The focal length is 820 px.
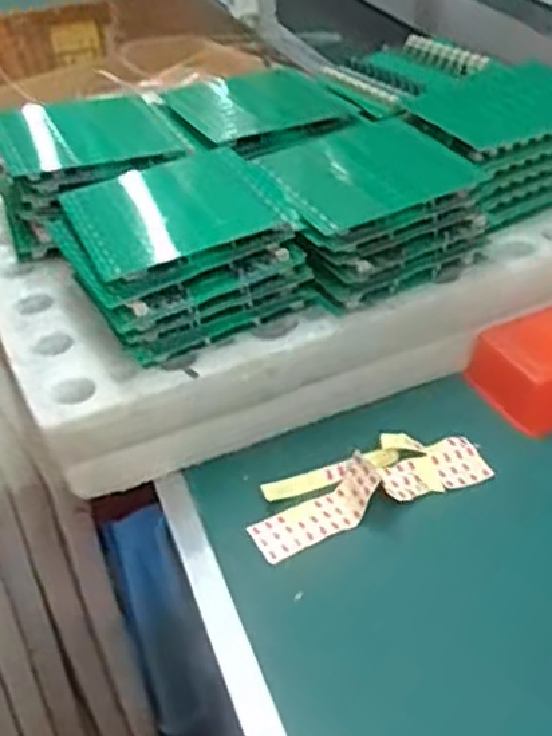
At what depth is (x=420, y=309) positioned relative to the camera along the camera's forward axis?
0.607 metres

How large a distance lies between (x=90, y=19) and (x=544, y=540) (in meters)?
1.473

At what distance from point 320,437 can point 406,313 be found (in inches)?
4.34

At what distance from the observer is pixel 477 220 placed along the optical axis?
61.9cm

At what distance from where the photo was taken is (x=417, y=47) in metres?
0.866

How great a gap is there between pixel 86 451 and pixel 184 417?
0.220 ft

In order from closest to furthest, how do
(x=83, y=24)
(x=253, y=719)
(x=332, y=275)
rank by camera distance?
(x=253, y=719) < (x=332, y=275) < (x=83, y=24)

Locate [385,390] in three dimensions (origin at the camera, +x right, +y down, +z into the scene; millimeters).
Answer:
(83, 18, 623)

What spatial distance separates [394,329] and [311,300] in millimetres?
64

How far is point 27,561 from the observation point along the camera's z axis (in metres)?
0.969

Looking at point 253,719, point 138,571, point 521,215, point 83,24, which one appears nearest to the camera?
point 253,719

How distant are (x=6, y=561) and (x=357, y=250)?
23.91 inches

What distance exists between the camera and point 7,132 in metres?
0.750

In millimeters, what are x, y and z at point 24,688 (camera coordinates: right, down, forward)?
(-325, 414, 1049)

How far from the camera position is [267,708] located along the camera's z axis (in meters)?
0.428

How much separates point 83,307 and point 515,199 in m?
0.346

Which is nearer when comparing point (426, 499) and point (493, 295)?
point (426, 499)

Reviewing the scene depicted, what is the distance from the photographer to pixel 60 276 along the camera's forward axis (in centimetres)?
66.9

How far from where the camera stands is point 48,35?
1597 millimetres

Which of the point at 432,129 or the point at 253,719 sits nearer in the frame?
the point at 253,719

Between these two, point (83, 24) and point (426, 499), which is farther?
point (83, 24)

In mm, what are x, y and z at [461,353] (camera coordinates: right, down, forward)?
(144, -11, 633)

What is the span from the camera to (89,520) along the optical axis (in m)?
0.968
